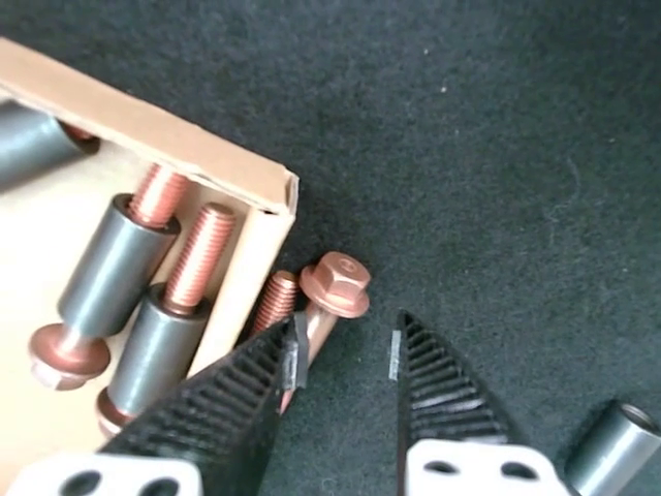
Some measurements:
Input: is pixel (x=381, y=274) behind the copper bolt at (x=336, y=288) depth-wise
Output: yes
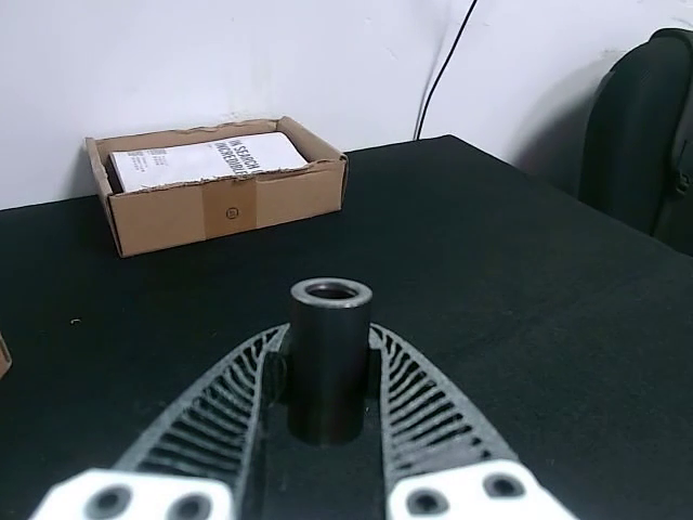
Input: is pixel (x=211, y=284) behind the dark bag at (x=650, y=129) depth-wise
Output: no
